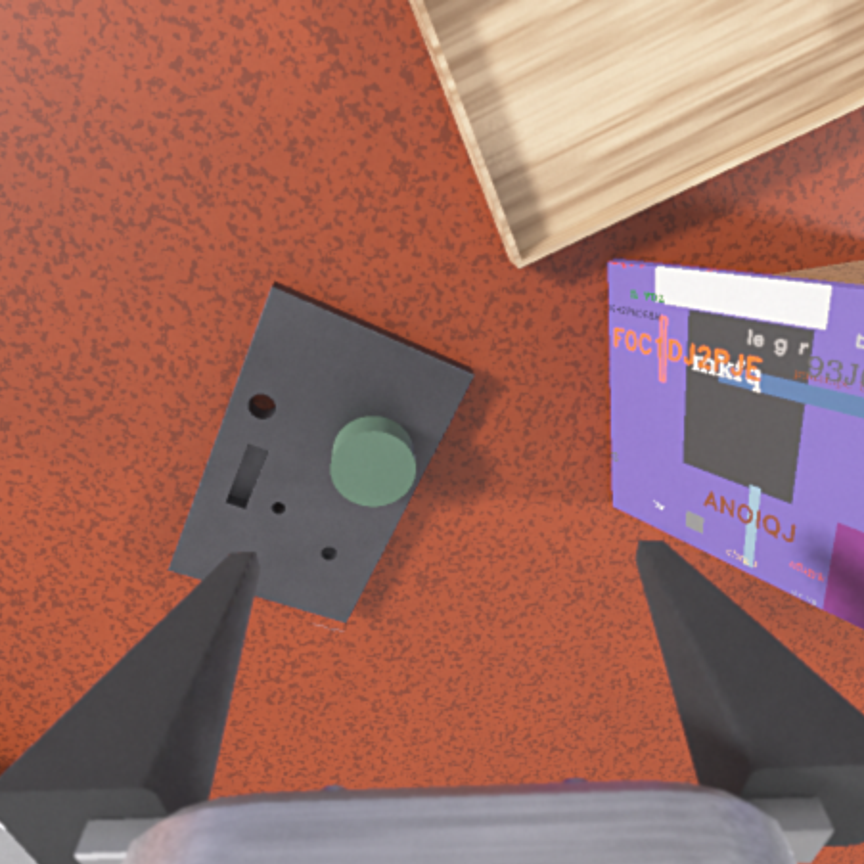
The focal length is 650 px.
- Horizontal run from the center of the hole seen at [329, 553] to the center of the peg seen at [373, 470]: 55 mm
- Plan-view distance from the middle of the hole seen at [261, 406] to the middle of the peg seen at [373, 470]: 49 mm
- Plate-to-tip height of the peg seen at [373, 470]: 15 mm
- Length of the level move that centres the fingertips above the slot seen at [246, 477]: 83 mm
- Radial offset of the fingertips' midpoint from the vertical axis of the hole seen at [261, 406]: 64 mm
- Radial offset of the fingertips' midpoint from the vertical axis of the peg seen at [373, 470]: 36 mm
